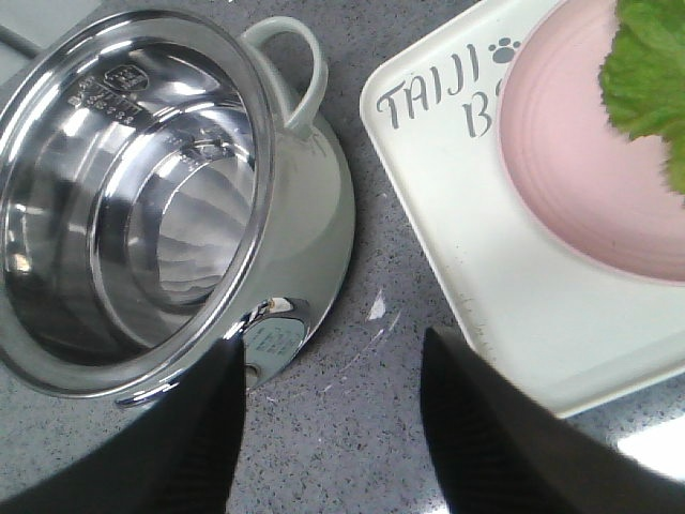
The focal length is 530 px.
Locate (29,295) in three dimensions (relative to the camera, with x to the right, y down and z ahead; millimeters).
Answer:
(-198, 40, 350)

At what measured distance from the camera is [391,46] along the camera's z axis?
41.5cm

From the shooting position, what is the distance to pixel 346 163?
377 millimetres

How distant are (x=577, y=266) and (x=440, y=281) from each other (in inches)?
3.23

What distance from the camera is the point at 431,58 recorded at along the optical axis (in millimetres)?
392

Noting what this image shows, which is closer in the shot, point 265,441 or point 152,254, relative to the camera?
point 265,441

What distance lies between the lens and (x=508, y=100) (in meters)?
0.363

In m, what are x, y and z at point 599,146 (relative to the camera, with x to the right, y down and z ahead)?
(0.169, -0.055, 0.333)

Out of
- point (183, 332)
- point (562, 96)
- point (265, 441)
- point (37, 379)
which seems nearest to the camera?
point (183, 332)

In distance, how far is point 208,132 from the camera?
1.298 ft

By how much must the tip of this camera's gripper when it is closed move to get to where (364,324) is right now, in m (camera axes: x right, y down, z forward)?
(0.024, 0.034, 0.252)

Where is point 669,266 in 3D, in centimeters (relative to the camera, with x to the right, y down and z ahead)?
(19.0, 1.8, 29.9)

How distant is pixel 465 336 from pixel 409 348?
1.49 inches

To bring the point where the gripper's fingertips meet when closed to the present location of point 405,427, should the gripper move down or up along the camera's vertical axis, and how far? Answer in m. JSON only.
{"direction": "down", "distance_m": 0.096}

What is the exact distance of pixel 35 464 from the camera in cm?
46.6

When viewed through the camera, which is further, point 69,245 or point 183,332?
point 69,245

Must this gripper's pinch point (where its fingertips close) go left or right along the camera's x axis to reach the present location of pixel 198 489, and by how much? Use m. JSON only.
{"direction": "left", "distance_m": 0.020}

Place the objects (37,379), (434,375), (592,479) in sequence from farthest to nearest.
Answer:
(37,379) → (434,375) → (592,479)

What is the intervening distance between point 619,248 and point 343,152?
0.201 m

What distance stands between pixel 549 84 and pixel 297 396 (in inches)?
10.90

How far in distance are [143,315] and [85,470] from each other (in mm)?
343

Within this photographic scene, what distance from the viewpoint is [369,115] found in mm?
401

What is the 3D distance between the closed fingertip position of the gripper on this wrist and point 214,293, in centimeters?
16.1

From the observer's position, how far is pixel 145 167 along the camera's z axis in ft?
1.356

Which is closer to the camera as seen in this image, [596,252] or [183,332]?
[183,332]

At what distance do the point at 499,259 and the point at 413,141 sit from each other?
0.106m

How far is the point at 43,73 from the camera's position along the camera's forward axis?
36.4cm
